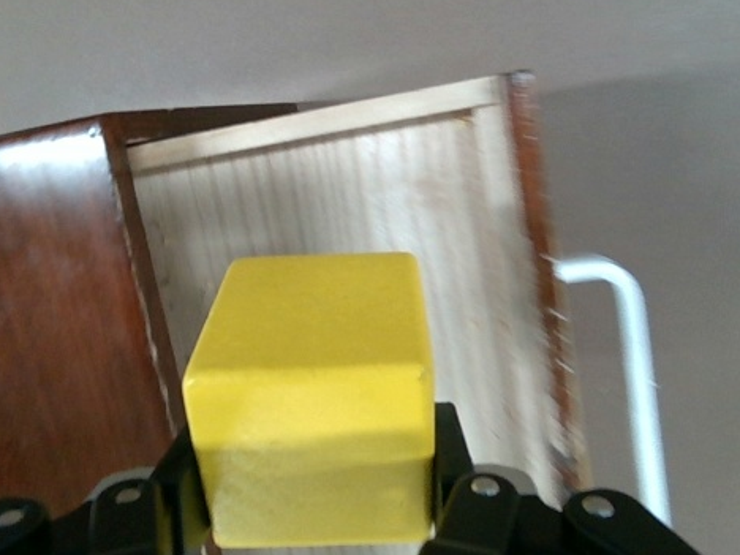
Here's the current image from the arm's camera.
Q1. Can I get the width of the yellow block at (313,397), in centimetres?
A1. 5.1 cm

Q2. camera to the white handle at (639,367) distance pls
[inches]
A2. 15.0 in

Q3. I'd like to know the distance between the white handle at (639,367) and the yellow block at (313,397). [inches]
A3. 12.7 in

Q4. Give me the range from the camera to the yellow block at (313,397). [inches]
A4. 4.9 in

